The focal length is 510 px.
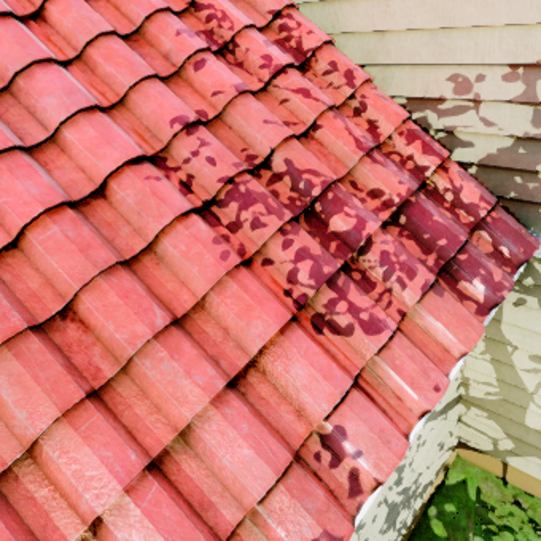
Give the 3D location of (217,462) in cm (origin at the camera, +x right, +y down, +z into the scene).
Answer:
(-27, 90, 245)

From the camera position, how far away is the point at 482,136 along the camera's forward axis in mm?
3898

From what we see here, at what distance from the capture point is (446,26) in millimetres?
3558

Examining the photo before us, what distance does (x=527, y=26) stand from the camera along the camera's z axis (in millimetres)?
3309

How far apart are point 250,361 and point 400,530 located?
11.7ft

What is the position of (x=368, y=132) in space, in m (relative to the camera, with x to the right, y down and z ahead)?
(0.70, -1.03, 3.85)

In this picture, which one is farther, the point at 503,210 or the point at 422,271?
the point at 503,210

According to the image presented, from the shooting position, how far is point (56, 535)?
208 centimetres

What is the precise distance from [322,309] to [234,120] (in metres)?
1.36

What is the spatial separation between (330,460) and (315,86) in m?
2.52

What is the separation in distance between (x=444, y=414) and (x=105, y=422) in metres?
4.10

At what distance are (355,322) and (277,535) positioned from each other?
1.19 metres

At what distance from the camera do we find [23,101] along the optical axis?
275 cm

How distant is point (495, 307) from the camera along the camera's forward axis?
361 cm

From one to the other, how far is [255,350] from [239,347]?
9cm

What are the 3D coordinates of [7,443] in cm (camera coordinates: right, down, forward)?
(-115, 75, 212)

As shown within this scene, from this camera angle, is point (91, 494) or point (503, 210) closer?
point (91, 494)

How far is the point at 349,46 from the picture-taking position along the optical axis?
4070 mm

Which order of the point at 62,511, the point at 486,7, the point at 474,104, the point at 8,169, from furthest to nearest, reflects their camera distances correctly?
the point at 474,104 > the point at 486,7 > the point at 8,169 > the point at 62,511

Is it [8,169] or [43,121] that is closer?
[8,169]

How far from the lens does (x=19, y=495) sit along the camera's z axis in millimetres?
2087

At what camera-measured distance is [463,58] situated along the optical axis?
3.63 metres

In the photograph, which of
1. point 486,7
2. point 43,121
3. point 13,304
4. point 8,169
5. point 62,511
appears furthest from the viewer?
point 486,7
